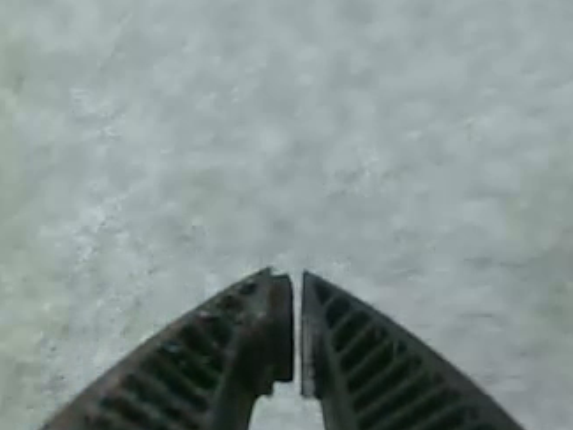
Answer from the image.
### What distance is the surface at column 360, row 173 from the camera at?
Roughly 23.9 centimeters.

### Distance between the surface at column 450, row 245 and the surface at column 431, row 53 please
Around 5.9 centimeters.

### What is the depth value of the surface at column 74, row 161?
23.6 centimeters from the camera.

